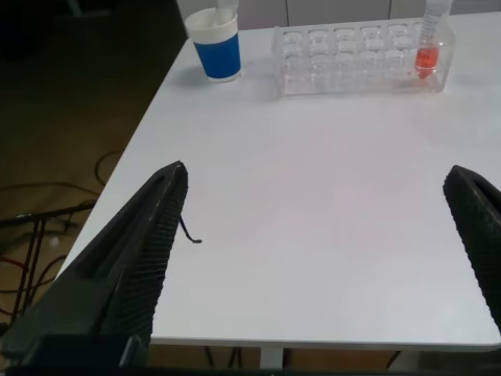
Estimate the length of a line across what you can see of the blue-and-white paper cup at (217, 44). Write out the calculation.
True span ≈ 6.3 cm
Edges: (195, 47), (238, 43)
Apparent span = √((238 − 195)² + (47 − 43)²) = 43 px
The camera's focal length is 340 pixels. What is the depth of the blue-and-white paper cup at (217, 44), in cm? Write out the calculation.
Depth = focal length × true span ÷ apparent span = 340 × 6.3 ÷ 43 = 49.8 cm
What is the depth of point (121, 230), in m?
0.086
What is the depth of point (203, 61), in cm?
52.3
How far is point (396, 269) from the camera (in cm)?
30.6
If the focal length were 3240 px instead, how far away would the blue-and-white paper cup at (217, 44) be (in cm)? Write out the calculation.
Depth = focal length × true span ÷ apparent span = 3240 × 6.3 ÷ 43 = 474.7 cm
